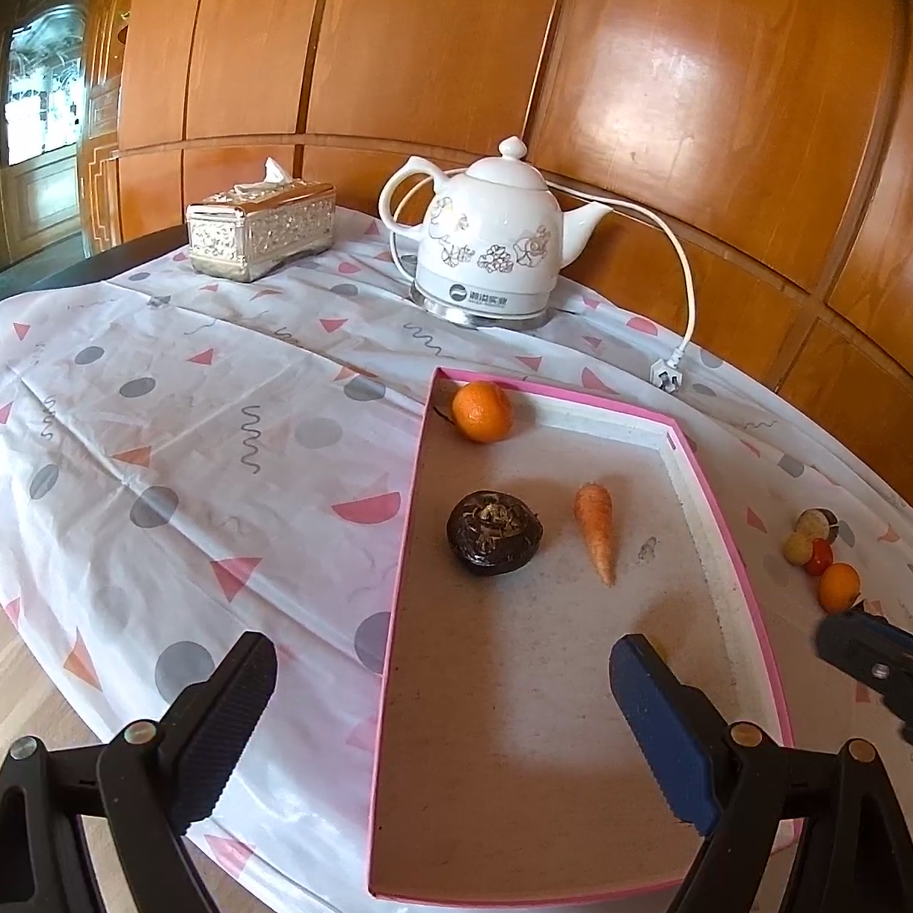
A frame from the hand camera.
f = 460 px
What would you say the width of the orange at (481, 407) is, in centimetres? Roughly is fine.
The orange at (481, 407): about 4 centimetres.

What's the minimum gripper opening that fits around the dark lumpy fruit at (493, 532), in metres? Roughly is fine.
Best guess: 0.04 metres.

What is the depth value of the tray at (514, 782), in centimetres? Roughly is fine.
About 16 centimetres.

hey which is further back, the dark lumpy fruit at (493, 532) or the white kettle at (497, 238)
The white kettle is the farther one.

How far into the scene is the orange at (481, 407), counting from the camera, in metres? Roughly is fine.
Approximately 0.27 metres.

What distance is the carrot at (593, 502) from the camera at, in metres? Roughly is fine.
The camera is 0.25 metres from the carrot at (593, 502).

